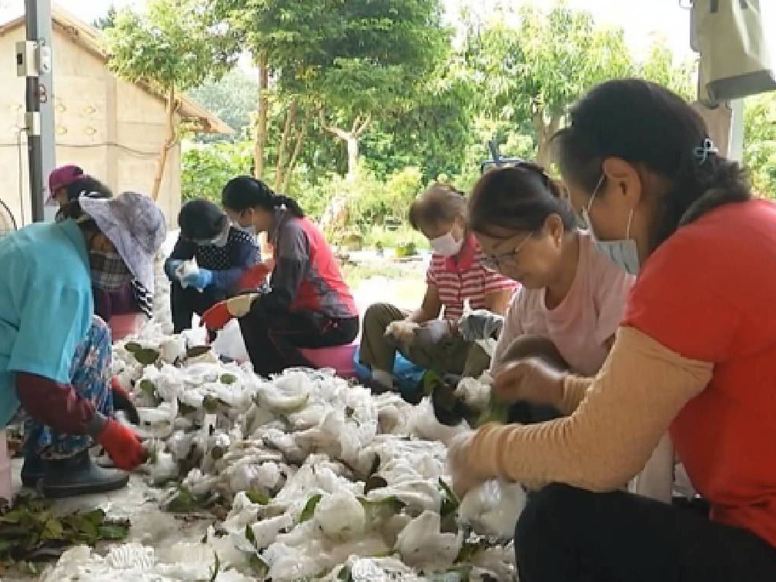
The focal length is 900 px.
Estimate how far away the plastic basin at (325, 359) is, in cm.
370.7
